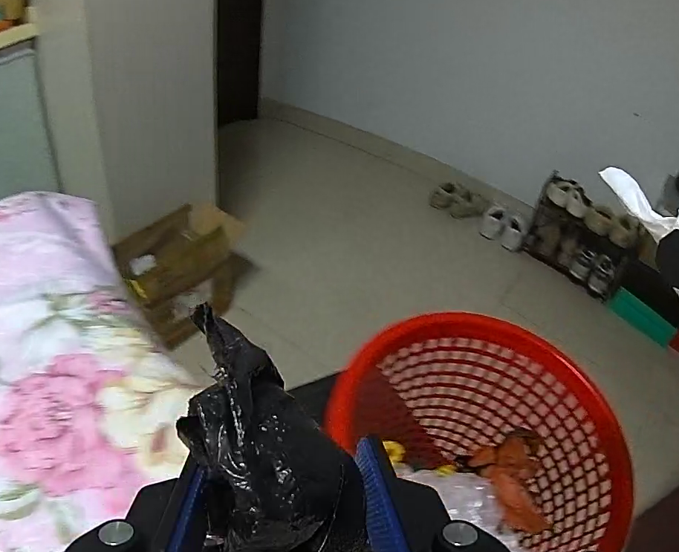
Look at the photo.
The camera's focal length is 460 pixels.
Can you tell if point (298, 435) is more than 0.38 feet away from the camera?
nope

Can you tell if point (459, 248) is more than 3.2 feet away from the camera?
yep

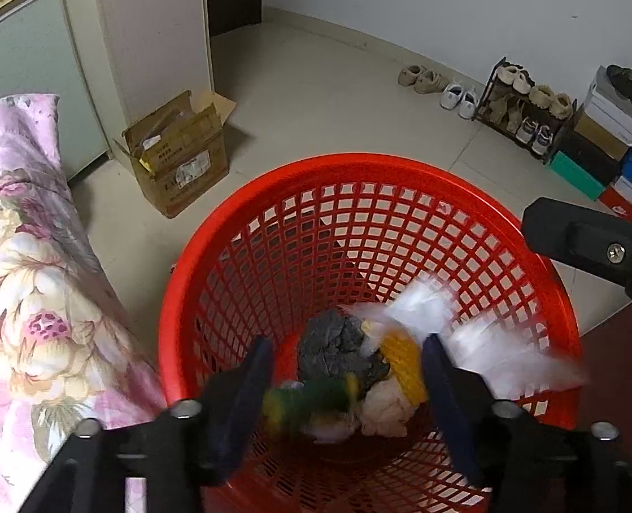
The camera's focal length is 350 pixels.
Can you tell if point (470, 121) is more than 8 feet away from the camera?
nope

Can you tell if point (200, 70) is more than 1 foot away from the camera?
yep

